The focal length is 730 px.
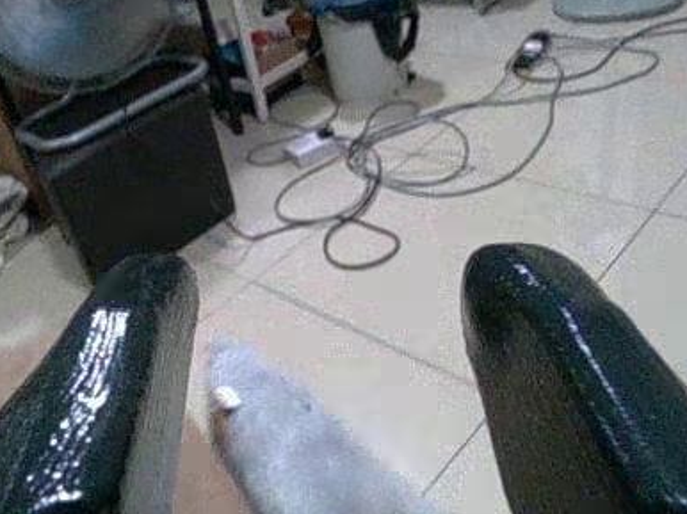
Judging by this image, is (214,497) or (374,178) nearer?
(214,497)

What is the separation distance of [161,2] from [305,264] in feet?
1.93

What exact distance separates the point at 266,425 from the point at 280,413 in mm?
20

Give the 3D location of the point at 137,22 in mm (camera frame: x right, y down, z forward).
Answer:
(-399, -456, 1358)

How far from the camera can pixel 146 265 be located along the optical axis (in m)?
0.09

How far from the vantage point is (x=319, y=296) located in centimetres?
133.7

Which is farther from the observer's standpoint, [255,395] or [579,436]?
[255,395]

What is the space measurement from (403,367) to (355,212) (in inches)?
17.64

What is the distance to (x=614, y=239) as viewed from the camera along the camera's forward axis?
4.396 ft

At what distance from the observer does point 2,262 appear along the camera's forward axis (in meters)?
1.58

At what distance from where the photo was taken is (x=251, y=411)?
2.274 feet

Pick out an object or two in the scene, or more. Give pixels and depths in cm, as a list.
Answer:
- grey pillow [319, 484]: 63.6 cm

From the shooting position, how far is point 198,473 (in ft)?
2.09

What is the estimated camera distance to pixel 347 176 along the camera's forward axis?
164.1cm

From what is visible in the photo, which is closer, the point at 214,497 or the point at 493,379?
the point at 493,379

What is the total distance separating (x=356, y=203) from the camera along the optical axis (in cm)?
155.8

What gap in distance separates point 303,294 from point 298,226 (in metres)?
0.22

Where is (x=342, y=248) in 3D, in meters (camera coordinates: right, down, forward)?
(-0.004, -0.018, 1.440)
